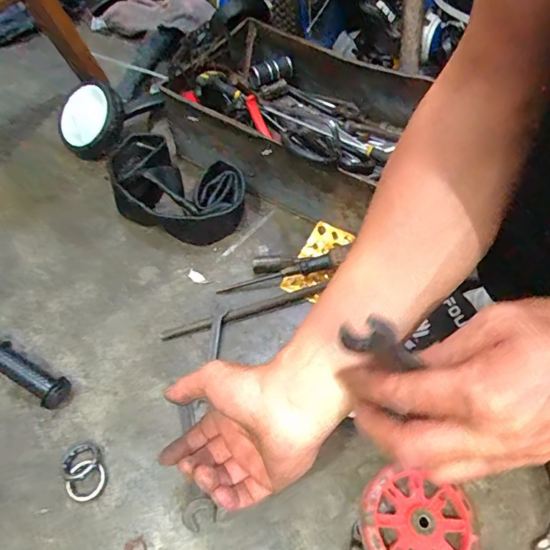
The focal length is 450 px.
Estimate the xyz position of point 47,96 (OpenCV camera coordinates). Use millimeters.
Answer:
(-364, -285, 722)

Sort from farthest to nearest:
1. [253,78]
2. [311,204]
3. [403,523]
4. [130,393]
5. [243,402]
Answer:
[253,78], [311,204], [130,393], [403,523], [243,402]

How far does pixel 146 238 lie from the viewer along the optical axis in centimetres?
58.5

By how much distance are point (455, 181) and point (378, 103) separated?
0.41m

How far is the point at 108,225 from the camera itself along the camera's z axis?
0.59 metres

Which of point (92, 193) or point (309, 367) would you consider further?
point (92, 193)

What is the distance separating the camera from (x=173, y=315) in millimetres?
529

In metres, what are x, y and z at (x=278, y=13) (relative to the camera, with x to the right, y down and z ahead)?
(0.005, -0.368, 0.637)

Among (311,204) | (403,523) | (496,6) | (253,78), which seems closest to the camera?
(496,6)

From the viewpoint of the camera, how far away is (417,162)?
0.29m

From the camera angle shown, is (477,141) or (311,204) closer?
(477,141)

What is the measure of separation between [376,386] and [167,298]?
336mm

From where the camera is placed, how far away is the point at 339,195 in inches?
21.73

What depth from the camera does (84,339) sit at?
1.667 ft

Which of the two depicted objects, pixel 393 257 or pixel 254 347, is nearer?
pixel 393 257

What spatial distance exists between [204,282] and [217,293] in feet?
0.08

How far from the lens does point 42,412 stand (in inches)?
18.29

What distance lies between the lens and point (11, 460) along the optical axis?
1.445 feet

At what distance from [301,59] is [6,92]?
465mm

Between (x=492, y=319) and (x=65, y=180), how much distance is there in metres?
0.59

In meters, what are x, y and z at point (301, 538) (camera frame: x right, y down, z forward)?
(0.024, 0.237, 0.407)

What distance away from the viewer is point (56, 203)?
1.986 feet

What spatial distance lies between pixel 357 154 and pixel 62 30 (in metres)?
0.46
